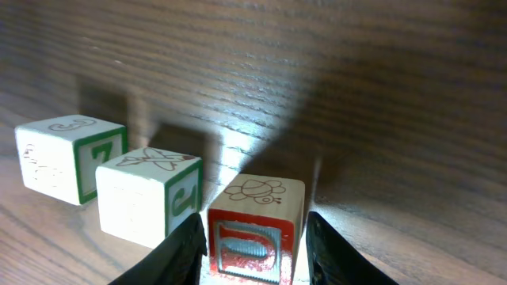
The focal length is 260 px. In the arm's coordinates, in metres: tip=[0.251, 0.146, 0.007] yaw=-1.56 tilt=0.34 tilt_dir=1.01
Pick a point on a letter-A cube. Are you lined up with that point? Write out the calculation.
Letter-A cube: pixel (66, 143)
Where the gripper would land: (250, 235)
Gap right in the image ≈ -0.074 m
Gap up in the image ≈ 0.031 m
Image right, in the arm's axes = (cos(yaw), sin(yaw)) = (cos(-1.56), sin(-1.56)) = (0.011, -1.000)
Image up, in the arm's axes = (-sin(yaw), cos(yaw)) = (1.000, 0.011)
Move = gap right × image right + gap up × image up = -0.074 × (0.011, -1.000) + 0.031 × (1.000, 0.011) = (0.030, 0.074) m
Goal = tip + move = (0.251, 0.146) + (0.030, 0.074) = (0.281, 0.220) m
Distance to move = √(0.030² + 0.074²) = 0.080 m
Lined up (within 0.02 m)? 0.080 ≥ 0.02, so no
